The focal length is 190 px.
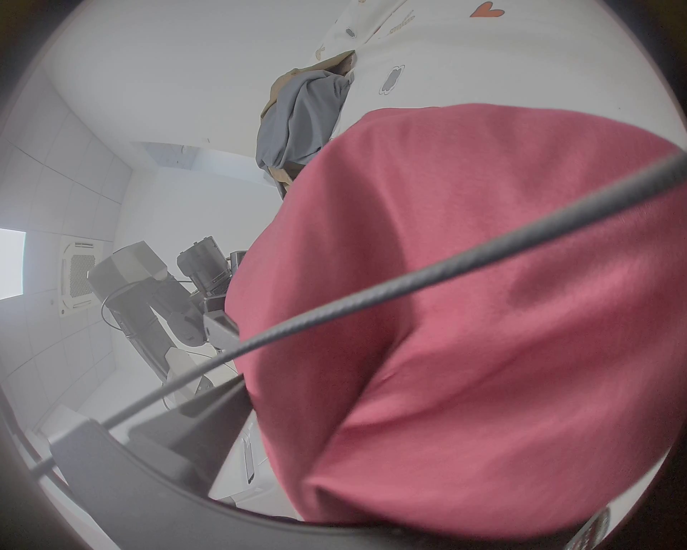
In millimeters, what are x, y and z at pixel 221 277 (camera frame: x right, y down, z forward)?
(-153, 2, 210)

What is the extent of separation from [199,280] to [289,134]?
0.332 metres

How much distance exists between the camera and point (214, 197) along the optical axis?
8.165ft

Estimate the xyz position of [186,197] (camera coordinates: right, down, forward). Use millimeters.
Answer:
(-2426, -1219, 2228)

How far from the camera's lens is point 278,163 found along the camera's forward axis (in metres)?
0.381

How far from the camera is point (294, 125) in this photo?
30.1 cm

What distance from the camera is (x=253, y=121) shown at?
3.652 feet

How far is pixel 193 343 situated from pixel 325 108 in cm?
47.0

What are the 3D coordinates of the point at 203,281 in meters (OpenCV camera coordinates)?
(-0.170, 0.007, 0.195)

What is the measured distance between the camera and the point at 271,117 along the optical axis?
1.130ft

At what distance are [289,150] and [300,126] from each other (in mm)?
59

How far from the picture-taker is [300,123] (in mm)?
299

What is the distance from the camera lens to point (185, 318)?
211 mm

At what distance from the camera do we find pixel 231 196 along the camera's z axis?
265.3cm

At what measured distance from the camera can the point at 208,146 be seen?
1.395 m
